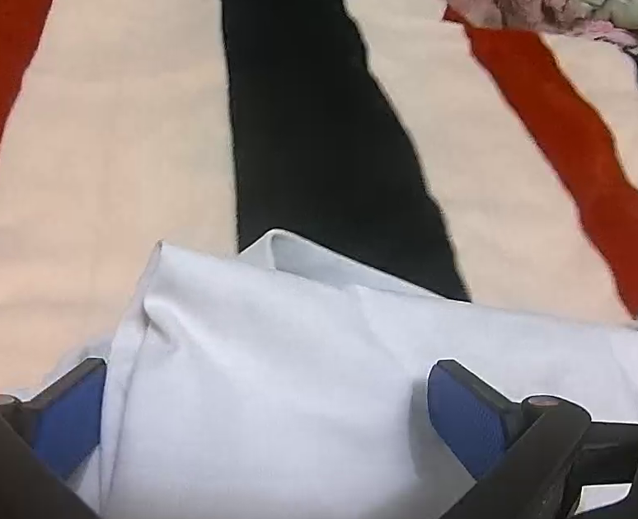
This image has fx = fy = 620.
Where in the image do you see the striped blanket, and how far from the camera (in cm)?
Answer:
120,143, 27.0 cm
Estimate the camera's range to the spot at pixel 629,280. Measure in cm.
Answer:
30.9 cm
